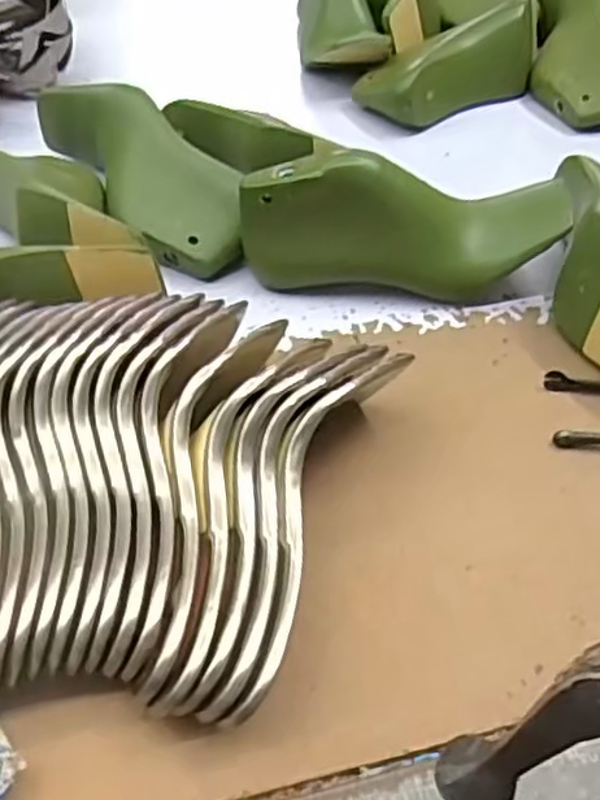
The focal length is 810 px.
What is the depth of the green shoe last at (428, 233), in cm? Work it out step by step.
Endpoints: (241, 207), (571, 229)
Physical size ≈ 23.8 cm
Apparent size = √((571 - 241)² + (229 - 207)²) = 331 px
Depth = focal length · physical size / apparent size = 810 · 23.8 / 331 = 58.2 cm
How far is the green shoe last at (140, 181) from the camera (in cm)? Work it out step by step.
Endpoints: (54, 87), (240, 261)
Physical size ≈ 20.1 cm
Apparent size = √((240 - 54)² + (261 - 87)²) = 255 px
Depth = focal length · physical size / apparent size = 810 · 20.1 / 255 = 63.8 cm
